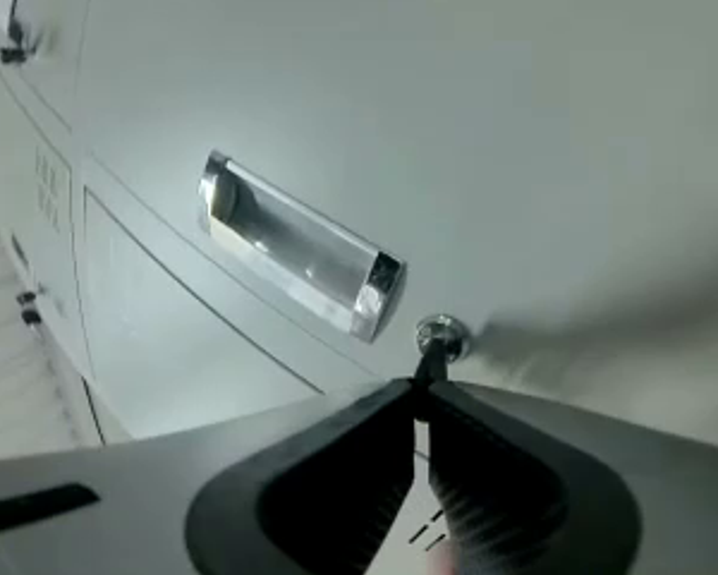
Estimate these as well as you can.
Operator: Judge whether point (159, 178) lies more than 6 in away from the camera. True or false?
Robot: True
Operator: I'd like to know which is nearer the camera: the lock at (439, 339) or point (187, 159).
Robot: Looks like the lock at (439, 339).
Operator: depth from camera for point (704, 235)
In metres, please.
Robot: Estimated at 0.080 m.
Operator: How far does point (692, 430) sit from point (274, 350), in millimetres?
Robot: That's roughly 192 mm.
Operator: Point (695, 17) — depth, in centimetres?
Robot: Around 5.6 cm.
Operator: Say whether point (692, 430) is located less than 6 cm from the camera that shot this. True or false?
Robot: False
